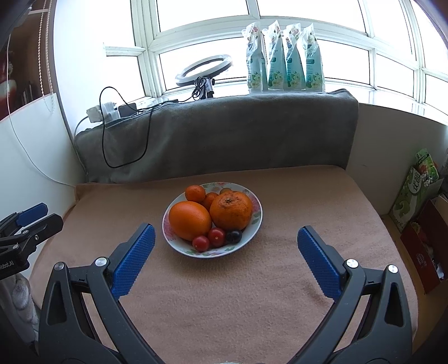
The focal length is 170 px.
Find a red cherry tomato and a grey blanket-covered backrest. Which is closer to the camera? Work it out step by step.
Red cherry tomato: pixel (217, 235), depth ≈ 25.3 cm
Grey blanket-covered backrest: pixel (262, 130), depth ≈ 36.0 cm
Comparison: 25.3 < 36.0
Closer: red cherry tomato
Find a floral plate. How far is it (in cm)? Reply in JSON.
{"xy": [184, 247], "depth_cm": 25.5}
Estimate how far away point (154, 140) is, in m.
0.383
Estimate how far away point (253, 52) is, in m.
0.403
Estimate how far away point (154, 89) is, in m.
0.996
